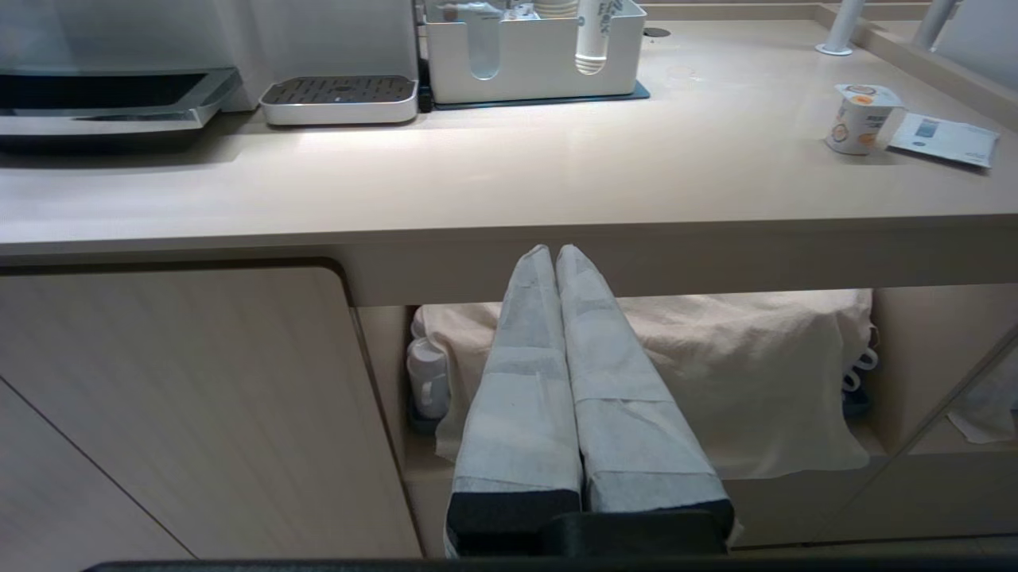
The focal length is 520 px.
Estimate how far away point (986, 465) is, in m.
0.898
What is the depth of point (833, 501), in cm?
94.3
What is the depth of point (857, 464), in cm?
85.8
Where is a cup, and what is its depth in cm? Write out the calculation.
Location: (860, 118)
Endpoints: (856, 155), (871, 85)
Size in the image = sqrt((871 - 856)^2 + (155 - 85)^2) = 72 px
True size ≈ 7.7 cm
Depth = focal length * true size / size in the image = 520 * 7.7 / 72 = 55.6 cm
